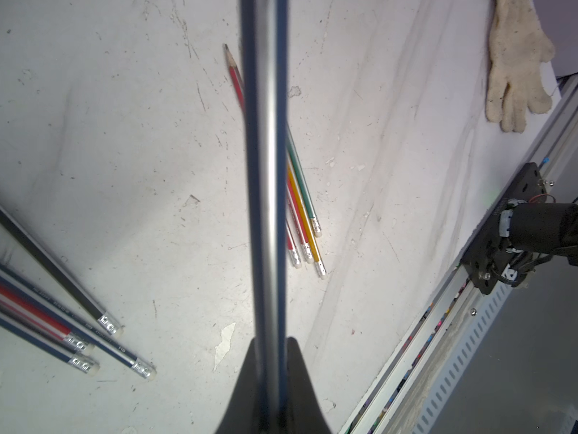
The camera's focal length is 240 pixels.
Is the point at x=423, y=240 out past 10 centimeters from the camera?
Yes.
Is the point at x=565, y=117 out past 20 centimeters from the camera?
Yes.
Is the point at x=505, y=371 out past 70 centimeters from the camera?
No.
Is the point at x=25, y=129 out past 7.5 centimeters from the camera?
Yes.
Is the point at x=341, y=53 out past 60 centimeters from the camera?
No.
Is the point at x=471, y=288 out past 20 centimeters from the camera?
Yes.
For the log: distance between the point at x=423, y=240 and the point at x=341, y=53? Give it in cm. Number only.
21.8
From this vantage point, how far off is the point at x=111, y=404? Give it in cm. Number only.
17.1
